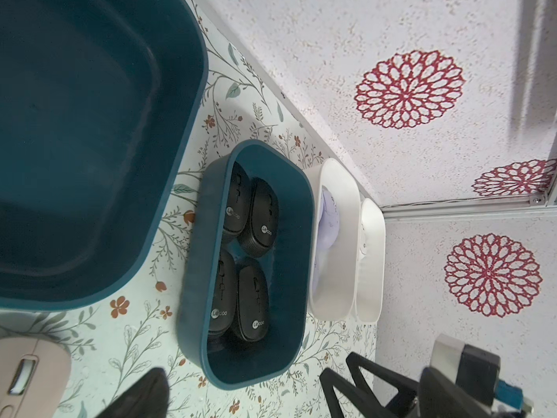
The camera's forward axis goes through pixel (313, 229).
<question>Measured from the camera, what are the coordinates of the black mouse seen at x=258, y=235 along x right, y down, z forward? Please use centimetres.</question>
<answer>(-5.0, 0.5, 34.5)</answer>
